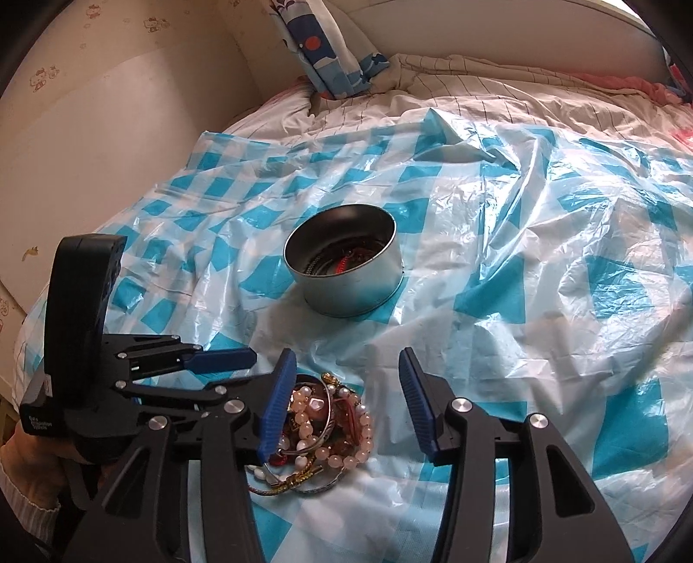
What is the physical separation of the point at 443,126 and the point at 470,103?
0.496 feet

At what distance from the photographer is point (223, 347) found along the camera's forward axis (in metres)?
0.234

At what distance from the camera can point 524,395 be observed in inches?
4.71

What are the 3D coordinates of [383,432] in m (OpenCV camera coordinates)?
(0.021, 0.086, 0.144)

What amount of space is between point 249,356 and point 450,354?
149 millimetres

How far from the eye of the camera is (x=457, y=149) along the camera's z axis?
34.1 centimetres

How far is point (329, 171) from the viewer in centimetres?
44.6

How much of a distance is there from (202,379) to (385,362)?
0.537 ft

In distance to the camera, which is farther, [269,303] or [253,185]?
[253,185]

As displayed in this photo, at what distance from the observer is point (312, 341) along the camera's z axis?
210mm

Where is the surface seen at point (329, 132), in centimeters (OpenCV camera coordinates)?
(-4.6, -38.7, 56.8)

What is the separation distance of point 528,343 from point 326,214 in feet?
0.683

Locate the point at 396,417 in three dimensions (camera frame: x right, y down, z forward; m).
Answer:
(0.029, 0.077, 0.146)

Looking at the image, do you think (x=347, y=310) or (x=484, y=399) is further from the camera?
(x=347, y=310)

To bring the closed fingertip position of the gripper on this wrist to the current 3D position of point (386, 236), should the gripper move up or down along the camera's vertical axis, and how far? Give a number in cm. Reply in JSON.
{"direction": "up", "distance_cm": 8.5}

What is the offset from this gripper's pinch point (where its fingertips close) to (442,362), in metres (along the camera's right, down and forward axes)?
(0.056, 0.007, 0.022)

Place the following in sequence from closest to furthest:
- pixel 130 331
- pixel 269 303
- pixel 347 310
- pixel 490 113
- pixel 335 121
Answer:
pixel 347 310 → pixel 269 303 → pixel 130 331 → pixel 490 113 → pixel 335 121

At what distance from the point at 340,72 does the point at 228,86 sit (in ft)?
1.839

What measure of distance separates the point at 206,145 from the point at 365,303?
2.175 feet

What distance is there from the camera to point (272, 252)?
30.4cm

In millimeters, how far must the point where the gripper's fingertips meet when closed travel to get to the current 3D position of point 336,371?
61

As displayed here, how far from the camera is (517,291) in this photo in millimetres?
163

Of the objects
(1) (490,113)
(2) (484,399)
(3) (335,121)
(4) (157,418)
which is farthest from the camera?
(3) (335,121)

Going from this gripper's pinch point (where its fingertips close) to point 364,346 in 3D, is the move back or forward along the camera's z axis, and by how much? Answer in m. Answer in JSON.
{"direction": "forward", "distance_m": 0.061}

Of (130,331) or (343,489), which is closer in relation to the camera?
(343,489)

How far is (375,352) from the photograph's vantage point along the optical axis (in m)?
0.178

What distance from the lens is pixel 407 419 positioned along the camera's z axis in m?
0.143
